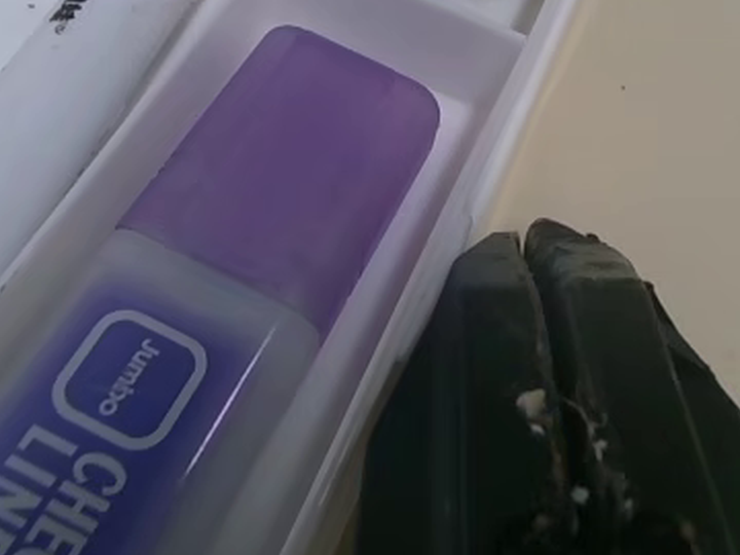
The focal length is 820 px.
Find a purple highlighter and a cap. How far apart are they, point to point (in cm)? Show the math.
Purple highlighter: pixel (134, 424), depth ≈ 7.3 cm
Cap: pixel (284, 188), depth ≈ 9.1 cm
Gap across the image ≈ 2.3 cm
Depth gap = 9.1 − 7.3 = 1.8 cm
Total distance = √(gap across the image² + depth gap²) = √(2.3² + 1.8²) = 2.9 cm
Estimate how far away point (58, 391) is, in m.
0.073
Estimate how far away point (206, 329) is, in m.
0.080
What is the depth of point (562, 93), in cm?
12.6
